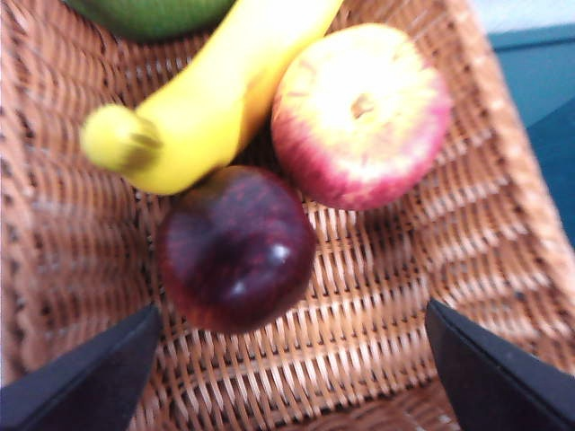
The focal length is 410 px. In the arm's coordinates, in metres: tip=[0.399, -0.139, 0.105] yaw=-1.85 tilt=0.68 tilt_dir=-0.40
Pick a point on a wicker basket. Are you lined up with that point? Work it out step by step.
Wicker basket: pixel (386, 297)
Spot straight below the gripper: (282, 326)
Error right in the picture ~ 0.051 m
Error up in the picture ~ 0.015 m
Picture right, in the arm's axes = (cos(yaw), sin(yaw)) = (cos(-1.85), sin(-1.85)) = (-0.276, -0.961)
Picture up, in the arm's axes = (-sin(yaw), cos(yaw)) = (0.961, -0.276)
Move = error right * picture right + error up * picture up = 0.051 * (-0.276, -0.961) + 0.015 * (0.961, -0.276) = (0.000, -0.053) m
New position = tip + move = (0.399, -0.139) + (0.000, -0.053) = (0.399, -0.192) m
Distance to move = sqrt(0.000**2 + (-0.053)**2) = 0.053 m
Lined up (within 0.02 m)? 0.053 >= 0.02, so no
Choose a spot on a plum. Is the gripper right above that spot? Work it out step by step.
Plum: pixel (235, 247)
Spot straight below the gripper: (282, 326)
Error right in the picture ~ -0.020 m
Error up in the picture ~ 0.021 m
Picture right, in the arm's axes = (cos(yaw), sin(yaw)) = (cos(-1.85), sin(-1.85)) = (-0.276, -0.961)
Picture up, in the arm's axes = (-sin(yaw), cos(yaw)) = (0.961, -0.276)
Move = error right * picture right + error up * picture up = -0.020 * (-0.276, -0.961) + 0.021 * (0.961, -0.276) = (0.026, 0.013) m
New position = tip + move = (0.399, -0.139) + (0.026, 0.013) = (0.425, -0.126) m
Distance to move = sqrt(0.026**2 + 0.013**2) = 0.029 m
Lined up (within 0.02 m)? 0.029 >= 0.02, so no
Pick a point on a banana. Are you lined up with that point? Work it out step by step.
Banana: pixel (202, 102)
Spot straight below the gripper: (282, 326)
Error right in the picture ~ -0.033 m
Error up in the picture ~ 0.076 m
Picture right, in the arm's axes = (cos(yaw), sin(yaw)) = (cos(-1.85), sin(-1.85)) = (-0.276, -0.961)
Picture up, in the arm's axes = (-sin(yaw), cos(yaw)) = (0.961, -0.276)
Move = error right * picture right + error up * picture up = -0.033 * (-0.276, -0.961) + 0.076 * (0.961, -0.276) = (0.082, 0.011) m
New position = tip + move = (0.399, -0.139) + (0.082, 0.011) = (0.481, -0.128) m
Distance to move = sqrt(0.082**2 + 0.011**2) = 0.083 m
Lined up (within 0.02 m)? 0.083 >= 0.02, so no
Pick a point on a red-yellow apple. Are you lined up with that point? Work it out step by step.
Red-yellow apple: pixel (359, 111)
Spot straight below the gripper: (282, 326)
Error right in the picture ~ 0.023 m
Error up in the picture ~ 0.072 m
Picture right, in the arm's axes = (cos(yaw), sin(yaw)) = (cos(-1.85), sin(-1.85)) = (-0.276, -0.961)
Picture up, in the arm's axes = (-sin(yaw), cos(yaw)) = (0.961, -0.276)
Move = error right * picture right + error up * picture up = 0.023 * (-0.276, -0.961) + 0.072 * (0.961, -0.276) = (0.063, -0.042) m
New position = tip + move = (0.399, -0.139) + (0.063, -0.042) = (0.462, -0.181) m
Distance to move = sqrt(0.063**2 + (-0.042)**2) = 0.076 m
Lined up (within 0.02 m)? 0.076 >= 0.02, so no
